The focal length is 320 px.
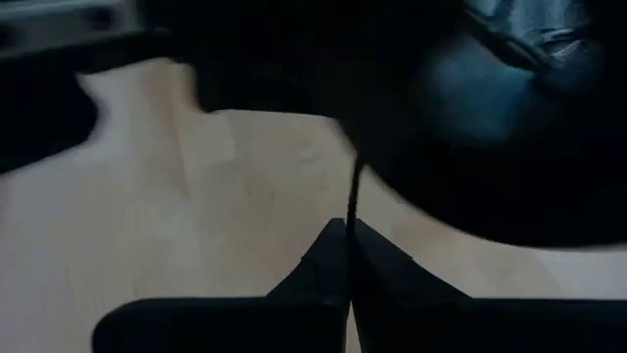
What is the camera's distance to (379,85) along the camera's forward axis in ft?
0.264

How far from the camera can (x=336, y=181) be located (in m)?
0.251

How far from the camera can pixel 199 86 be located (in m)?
0.094

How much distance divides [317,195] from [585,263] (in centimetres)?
19.0

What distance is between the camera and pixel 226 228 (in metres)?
0.226

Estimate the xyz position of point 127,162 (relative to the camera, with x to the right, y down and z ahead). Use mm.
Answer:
(-155, -12, 258)

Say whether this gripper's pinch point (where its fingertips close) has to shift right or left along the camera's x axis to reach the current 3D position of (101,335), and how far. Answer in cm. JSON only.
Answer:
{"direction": "left", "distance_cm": 3.5}

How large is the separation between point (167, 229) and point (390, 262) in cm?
19.6

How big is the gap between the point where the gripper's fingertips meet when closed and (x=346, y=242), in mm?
25

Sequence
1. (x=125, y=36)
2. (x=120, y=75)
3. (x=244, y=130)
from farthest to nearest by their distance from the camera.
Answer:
(x=120, y=75)
(x=244, y=130)
(x=125, y=36)

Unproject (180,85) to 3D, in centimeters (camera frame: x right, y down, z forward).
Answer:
(-13.5, -9.0, 31.3)

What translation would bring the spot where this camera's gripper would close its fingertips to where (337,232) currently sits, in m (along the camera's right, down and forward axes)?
(-0.005, -0.003, -0.017)

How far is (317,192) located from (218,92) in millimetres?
153

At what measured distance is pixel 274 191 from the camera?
245 millimetres

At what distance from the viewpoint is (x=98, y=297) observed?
198 mm

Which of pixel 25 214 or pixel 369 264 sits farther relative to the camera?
pixel 25 214

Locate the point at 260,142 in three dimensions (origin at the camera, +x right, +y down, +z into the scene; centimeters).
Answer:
(-4.9, -3.0, 27.2)

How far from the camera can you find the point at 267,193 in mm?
243

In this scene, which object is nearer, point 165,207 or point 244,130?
point 165,207

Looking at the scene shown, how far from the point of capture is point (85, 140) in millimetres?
89

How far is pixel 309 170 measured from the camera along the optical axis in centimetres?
25.7

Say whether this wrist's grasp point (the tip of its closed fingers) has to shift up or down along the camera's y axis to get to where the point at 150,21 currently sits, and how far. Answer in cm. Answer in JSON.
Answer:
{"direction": "up", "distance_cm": 6.0}

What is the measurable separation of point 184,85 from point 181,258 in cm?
18.0

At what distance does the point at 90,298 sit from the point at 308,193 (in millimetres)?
156

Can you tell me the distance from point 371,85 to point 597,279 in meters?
0.233

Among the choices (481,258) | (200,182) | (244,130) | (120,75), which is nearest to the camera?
(481,258)

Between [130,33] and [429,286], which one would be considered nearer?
[429,286]
